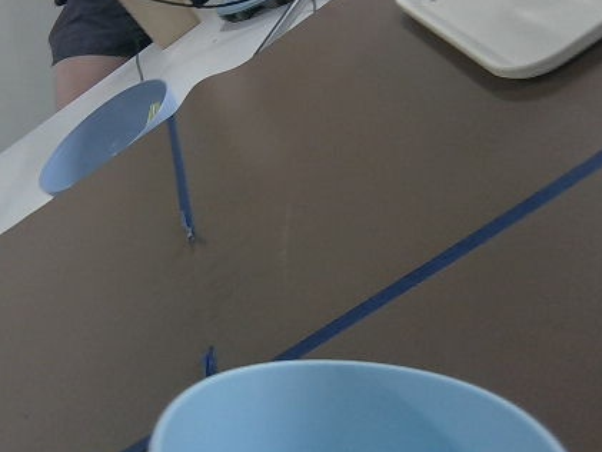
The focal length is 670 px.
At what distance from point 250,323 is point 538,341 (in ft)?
0.55

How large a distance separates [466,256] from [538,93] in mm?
121

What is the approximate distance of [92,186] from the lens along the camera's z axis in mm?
677

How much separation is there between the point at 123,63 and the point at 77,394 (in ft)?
3.64

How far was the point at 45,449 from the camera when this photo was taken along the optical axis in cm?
41.8

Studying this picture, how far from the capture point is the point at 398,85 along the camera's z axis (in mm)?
483

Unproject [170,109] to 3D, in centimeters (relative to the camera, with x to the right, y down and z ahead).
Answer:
(-14.9, -13.4, 75.6)

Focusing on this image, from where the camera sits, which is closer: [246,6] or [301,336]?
[301,336]

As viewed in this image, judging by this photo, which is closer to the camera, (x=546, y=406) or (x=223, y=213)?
(x=546, y=406)

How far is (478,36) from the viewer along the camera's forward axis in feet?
1.52

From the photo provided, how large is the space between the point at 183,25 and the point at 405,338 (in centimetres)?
103.7

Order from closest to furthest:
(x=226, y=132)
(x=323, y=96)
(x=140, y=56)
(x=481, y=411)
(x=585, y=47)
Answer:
(x=481, y=411)
(x=585, y=47)
(x=323, y=96)
(x=226, y=132)
(x=140, y=56)

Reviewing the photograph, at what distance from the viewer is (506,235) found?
1.083ft

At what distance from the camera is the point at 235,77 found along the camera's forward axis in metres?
0.66

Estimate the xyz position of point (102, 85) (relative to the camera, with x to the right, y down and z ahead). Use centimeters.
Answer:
(-39.4, -28.0, 130.2)

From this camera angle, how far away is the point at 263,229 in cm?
45.3

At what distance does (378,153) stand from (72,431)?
0.26 metres

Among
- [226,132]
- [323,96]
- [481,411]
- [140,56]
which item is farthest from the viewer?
[140,56]

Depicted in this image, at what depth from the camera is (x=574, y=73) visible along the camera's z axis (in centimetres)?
38.3

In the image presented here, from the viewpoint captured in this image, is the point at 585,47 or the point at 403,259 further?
the point at 585,47

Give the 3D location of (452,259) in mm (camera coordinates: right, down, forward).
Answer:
(77, 17, 339)

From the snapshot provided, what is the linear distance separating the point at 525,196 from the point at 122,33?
4.040ft

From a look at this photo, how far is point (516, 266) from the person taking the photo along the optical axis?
314 mm
